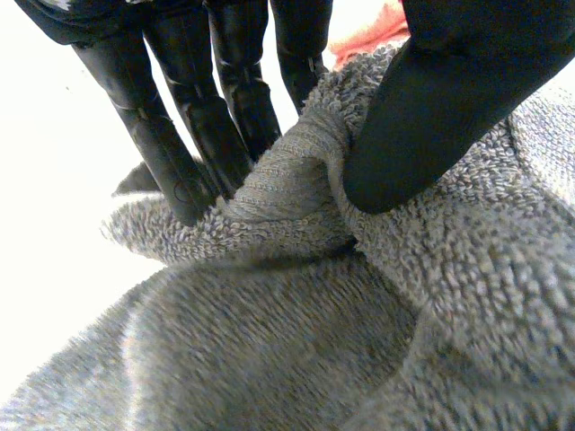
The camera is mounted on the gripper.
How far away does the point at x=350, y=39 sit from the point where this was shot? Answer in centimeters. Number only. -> 59.2
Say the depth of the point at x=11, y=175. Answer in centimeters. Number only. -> 55.2
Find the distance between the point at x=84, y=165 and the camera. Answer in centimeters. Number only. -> 61.9
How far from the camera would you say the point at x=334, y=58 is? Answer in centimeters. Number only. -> 66.2
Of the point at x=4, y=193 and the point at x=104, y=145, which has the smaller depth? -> point at x=4, y=193
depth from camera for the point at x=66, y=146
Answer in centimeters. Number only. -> 59.5
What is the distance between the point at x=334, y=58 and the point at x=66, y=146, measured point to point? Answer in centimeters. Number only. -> 50.3
